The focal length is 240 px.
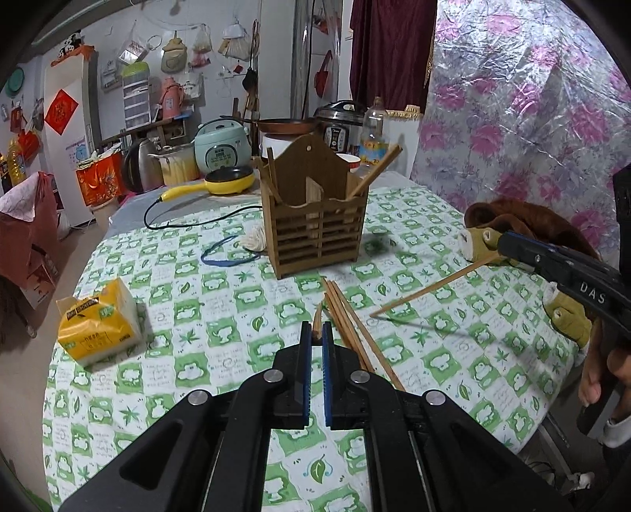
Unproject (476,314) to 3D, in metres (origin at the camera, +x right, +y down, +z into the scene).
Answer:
(0.250, 0.073, 0.316)

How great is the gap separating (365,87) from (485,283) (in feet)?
3.450

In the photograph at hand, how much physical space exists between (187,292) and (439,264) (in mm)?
431

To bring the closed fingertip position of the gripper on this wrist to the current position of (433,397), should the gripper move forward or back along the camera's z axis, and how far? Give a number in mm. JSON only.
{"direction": "back", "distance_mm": 71}

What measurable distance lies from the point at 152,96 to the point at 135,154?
1369 millimetres

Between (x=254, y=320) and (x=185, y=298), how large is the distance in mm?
118

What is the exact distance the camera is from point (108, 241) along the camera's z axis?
0.434m

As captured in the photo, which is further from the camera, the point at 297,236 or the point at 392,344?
the point at 297,236

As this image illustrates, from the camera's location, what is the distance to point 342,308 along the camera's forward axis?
322 millimetres

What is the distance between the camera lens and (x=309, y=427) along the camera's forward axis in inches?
7.98

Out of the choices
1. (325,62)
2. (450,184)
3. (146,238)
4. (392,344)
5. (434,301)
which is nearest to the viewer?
(392,344)

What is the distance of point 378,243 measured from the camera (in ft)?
1.473

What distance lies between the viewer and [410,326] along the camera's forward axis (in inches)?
11.92

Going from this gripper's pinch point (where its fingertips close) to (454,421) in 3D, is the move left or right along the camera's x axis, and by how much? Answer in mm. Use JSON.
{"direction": "right", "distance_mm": 38}

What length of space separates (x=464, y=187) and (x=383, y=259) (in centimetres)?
51.3

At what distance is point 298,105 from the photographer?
6.147 feet

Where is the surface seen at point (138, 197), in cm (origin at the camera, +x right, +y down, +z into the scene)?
(-62.8, -25.0, 65.9)

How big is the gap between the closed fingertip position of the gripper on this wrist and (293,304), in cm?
20.0

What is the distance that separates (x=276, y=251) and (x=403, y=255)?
0.231 m

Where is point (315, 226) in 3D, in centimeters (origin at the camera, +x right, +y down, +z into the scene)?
(-0.2, -5.9, 34.3)

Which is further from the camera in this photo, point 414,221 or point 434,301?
point 414,221

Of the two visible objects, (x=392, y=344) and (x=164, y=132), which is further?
(x=164, y=132)

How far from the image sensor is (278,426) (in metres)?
0.065

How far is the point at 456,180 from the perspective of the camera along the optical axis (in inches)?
26.83

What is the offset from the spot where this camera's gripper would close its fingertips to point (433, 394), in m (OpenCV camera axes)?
(0.036, 0.004, -0.069)

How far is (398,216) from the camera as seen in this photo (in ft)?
1.780

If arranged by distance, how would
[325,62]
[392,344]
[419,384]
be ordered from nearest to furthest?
[419,384], [392,344], [325,62]
